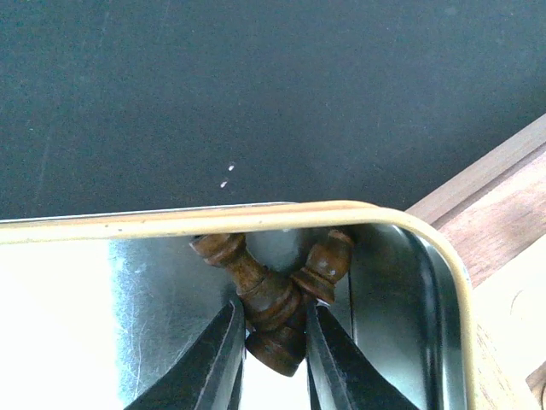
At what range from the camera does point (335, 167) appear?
11.4cm

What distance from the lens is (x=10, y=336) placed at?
9.3 cm

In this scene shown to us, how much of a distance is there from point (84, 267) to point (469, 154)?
137 millimetres

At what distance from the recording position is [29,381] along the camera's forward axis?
94 mm

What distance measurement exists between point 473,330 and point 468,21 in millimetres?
119

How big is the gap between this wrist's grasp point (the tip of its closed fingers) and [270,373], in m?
0.022

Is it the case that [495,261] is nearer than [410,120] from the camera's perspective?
Yes

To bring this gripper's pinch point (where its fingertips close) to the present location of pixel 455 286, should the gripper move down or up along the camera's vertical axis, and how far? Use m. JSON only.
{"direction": "up", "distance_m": 0.018}

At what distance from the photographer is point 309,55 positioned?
11.3cm

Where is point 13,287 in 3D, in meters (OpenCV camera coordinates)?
(-0.073, 0.022, 0.093)

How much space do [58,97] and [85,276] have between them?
0.053 m

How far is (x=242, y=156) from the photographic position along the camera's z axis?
0.108 m

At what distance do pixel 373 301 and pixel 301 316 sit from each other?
0.021 meters

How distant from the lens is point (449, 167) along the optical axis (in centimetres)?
12.3

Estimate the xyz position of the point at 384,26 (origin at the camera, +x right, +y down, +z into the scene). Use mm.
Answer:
(39, -64, 118)

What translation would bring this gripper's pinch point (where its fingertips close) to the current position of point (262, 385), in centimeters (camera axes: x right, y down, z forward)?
(-0.4, 2.4, 1.0)

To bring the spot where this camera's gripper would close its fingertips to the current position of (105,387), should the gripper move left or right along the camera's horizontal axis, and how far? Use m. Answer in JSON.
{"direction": "left", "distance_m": 0.050}

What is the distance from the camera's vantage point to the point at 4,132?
94mm

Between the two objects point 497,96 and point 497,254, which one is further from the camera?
point 497,96

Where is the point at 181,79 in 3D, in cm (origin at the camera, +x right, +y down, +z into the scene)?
(-2.9, -4.0, 10.4)

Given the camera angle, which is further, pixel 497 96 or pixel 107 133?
pixel 497 96

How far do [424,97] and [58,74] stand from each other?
0.395 ft

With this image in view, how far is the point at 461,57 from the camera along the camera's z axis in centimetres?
12.5

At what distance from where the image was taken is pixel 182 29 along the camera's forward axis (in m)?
0.104

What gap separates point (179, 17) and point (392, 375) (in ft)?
0.394
